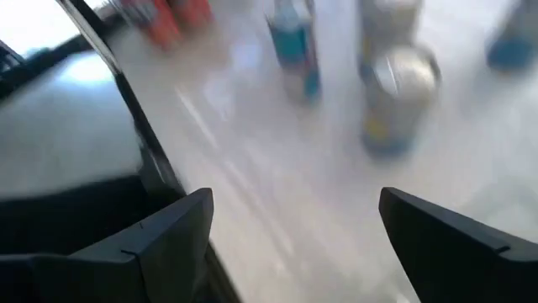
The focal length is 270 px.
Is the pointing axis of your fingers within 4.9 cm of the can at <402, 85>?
no
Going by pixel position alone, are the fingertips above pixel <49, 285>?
Yes.
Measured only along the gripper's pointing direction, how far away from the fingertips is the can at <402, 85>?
The can at <402, 85>: 14.3 cm.
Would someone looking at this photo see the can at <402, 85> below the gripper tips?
No.
